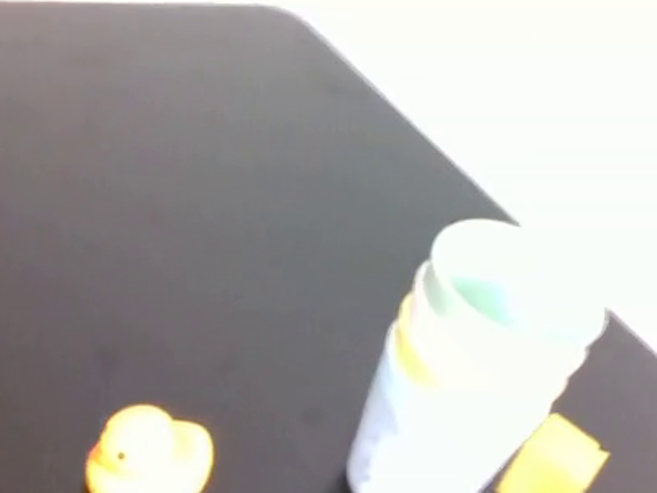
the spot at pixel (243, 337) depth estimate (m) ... 0.521
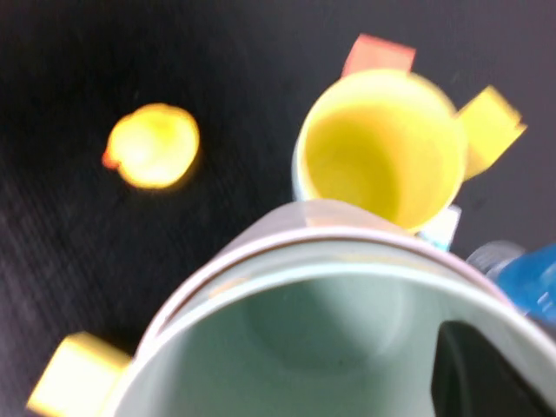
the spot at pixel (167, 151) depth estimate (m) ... 0.321
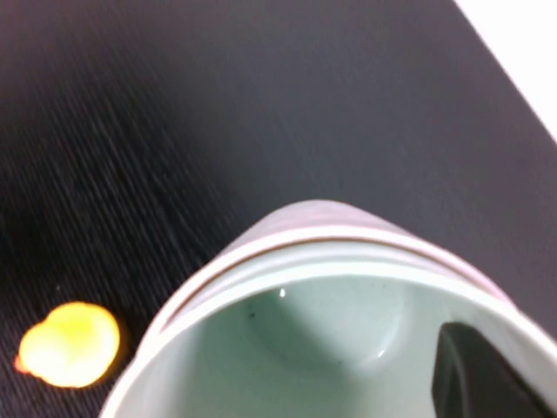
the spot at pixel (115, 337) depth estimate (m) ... 0.315
